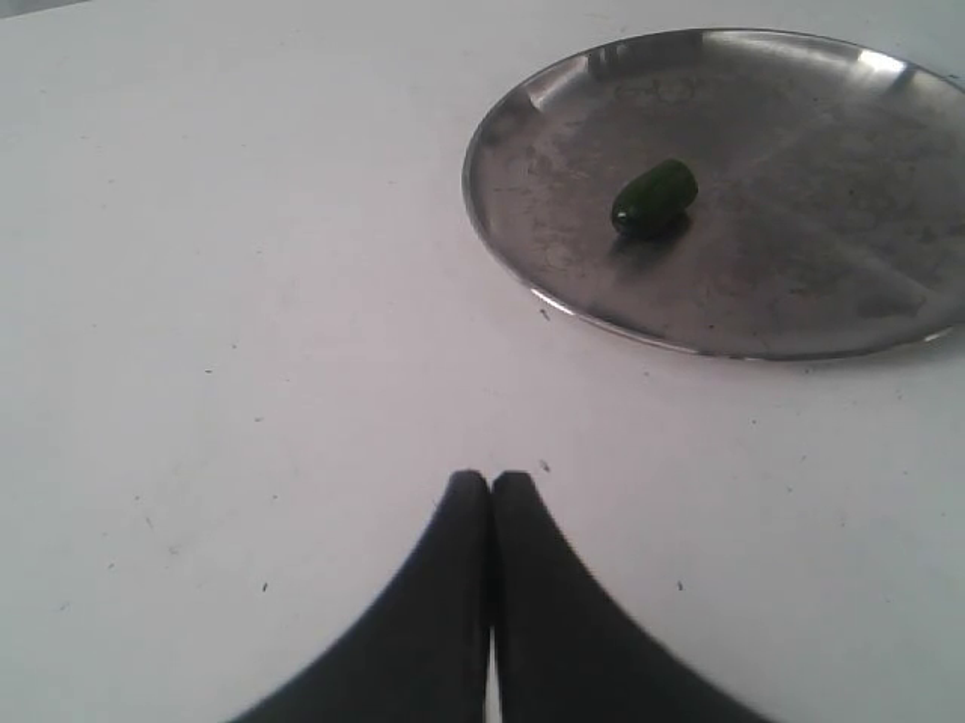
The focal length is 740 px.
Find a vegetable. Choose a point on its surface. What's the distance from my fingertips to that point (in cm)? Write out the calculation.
Where the fingertips would meet: pixel (491, 525), depth: about 12.0 cm
Vegetable: pixel (658, 195), depth: about 32.2 cm
Forward = object depth - fingertip depth = 32.2 - 12.0 = 20.2 cm
Right of the fingertips: about 7.5 cm
Down from the fingertips: about -9.0 cm
Distance = sqrt(forward^2 + right^2 + down^2) = sqrt(20.2^2 + 7.5^2 + (-9.0)^2) = 23.4 cm
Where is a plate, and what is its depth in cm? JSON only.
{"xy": [816, 247], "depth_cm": 31.5}
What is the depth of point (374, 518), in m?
0.239
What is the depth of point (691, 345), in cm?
27.7
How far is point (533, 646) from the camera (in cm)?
7.1
